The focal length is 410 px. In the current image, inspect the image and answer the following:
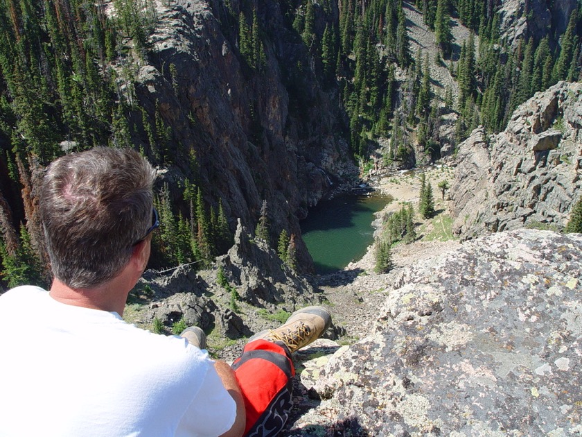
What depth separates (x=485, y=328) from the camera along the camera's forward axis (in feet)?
16.1

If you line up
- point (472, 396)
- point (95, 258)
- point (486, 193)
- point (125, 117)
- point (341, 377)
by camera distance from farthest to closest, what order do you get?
point (486, 193) → point (125, 117) → point (341, 377) → point (472, 396) → point (95, 258)

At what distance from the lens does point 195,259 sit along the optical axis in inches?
1667

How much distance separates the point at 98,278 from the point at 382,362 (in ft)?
11.6

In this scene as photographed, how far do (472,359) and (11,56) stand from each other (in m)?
65.1

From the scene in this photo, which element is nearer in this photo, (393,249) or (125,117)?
(125,117)

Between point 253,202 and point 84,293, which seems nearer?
point 84,293

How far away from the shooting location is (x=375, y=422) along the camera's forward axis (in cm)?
448

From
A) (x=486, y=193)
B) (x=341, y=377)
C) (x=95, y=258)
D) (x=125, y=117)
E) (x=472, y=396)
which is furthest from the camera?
(x=486, y=193)

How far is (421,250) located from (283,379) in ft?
200

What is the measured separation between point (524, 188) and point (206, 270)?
140 feet

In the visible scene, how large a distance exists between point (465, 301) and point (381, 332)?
1131 mm

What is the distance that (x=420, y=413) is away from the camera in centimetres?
438

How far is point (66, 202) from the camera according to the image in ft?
8.55

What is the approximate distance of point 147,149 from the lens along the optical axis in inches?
2007

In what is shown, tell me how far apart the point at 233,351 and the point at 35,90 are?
48.4 meters

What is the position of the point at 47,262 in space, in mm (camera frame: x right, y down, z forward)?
(-17857, 3226, 30391)

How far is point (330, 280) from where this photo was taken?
175ft

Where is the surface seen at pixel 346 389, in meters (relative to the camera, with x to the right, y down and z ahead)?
(0.67, 2.05, 4.98)

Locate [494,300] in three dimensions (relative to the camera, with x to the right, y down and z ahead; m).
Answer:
(2.53, 1.02, 5.15)

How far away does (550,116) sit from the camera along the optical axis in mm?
55844

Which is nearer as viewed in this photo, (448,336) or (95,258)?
(95,258)

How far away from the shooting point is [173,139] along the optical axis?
2149 inches
